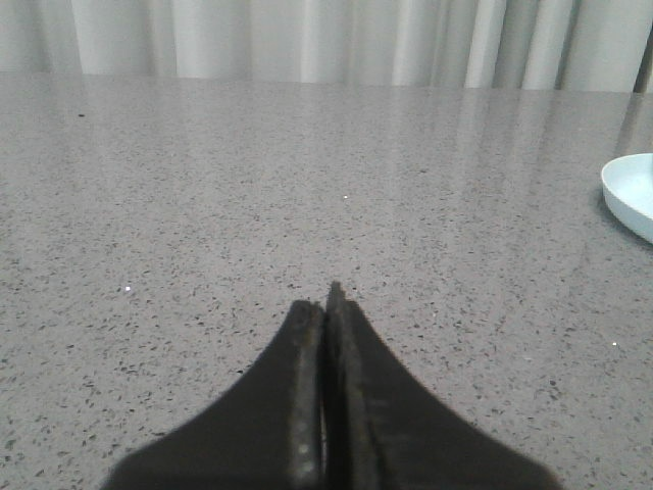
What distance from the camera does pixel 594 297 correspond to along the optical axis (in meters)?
0.26

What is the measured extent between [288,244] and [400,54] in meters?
0.49

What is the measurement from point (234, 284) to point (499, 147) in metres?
0.32

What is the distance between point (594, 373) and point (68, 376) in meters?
0.21

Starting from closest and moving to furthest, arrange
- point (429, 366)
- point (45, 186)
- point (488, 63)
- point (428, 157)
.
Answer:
point (429, 366)
point (45, 186)
point (428, 157)
point (488, 63)

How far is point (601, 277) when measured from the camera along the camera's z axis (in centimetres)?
27.6

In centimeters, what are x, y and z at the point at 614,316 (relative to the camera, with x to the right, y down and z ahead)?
(13.9, 4.6, 24.5)

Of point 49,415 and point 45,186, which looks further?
point 45,186

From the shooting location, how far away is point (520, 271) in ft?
0.92

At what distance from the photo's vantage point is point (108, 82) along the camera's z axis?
67.4cm

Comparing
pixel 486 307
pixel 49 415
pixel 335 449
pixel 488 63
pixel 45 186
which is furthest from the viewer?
pixel 488 63

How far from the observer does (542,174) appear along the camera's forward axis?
0.41 meters

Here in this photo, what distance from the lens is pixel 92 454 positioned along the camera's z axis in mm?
168

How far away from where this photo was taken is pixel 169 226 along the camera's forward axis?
1.024ft

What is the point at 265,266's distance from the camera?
27.4cm

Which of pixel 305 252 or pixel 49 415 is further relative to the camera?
pixel 305 252

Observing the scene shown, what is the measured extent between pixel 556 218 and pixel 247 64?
52.3cm

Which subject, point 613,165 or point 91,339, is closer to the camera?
point 91,339

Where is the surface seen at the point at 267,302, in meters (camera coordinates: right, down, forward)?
(-0.029, 0.039, 0.245)

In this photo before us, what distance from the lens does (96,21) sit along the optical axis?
681mm

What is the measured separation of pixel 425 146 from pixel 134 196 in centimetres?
26.4

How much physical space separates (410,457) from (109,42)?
760mm

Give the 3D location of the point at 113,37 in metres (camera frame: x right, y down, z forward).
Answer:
(-0.295, -0.255, 0.696)
